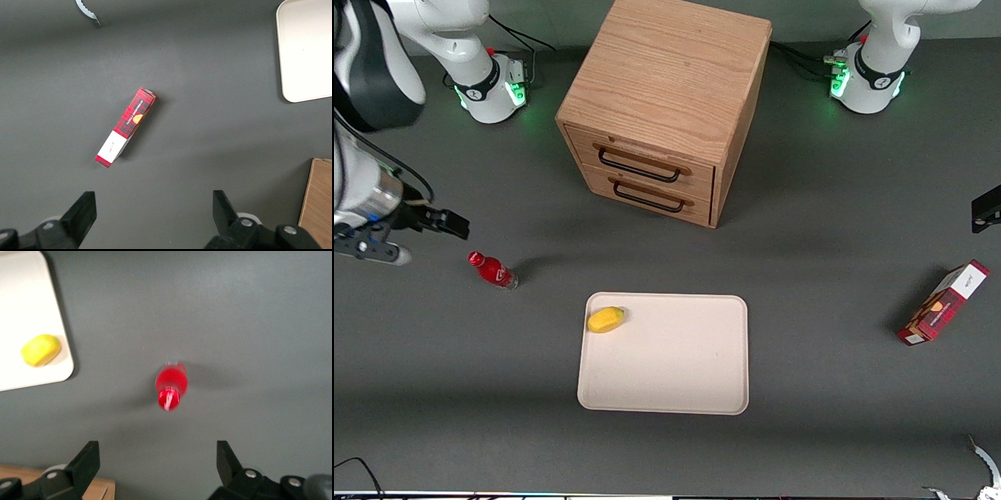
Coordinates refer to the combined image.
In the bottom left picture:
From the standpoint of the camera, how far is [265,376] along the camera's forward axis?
1.351 feet

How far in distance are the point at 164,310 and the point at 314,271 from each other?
289mm

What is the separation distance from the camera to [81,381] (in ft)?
1.393

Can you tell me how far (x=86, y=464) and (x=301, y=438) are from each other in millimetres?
477

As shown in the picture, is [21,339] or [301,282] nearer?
[301,282]

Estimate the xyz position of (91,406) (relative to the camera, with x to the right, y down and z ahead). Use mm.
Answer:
(-168, 67, 436)

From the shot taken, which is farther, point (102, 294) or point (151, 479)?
point (151, 479)

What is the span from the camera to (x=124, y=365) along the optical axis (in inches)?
16.33

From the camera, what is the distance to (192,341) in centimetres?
40.1

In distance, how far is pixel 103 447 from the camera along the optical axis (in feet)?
1.500

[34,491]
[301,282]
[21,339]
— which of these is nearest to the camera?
[34,491]

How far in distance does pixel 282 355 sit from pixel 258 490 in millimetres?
382

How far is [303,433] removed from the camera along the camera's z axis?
43.6 centimetres

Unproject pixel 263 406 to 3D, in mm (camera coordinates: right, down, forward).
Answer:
(204, 65, 425)

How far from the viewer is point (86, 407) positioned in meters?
0.436

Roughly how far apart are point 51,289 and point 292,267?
18.15 inches

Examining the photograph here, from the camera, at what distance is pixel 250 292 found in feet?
1.245

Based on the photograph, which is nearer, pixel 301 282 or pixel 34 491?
pixel 34 491

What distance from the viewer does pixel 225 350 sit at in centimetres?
40.3

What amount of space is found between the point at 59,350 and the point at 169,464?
0.348 m

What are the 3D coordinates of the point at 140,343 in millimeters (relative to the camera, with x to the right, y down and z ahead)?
(-57, -64, 405)

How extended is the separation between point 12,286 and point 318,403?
0.668 meters

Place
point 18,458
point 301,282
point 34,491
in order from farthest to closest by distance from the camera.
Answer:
point 18,458 → point 301,282 → point 34,491
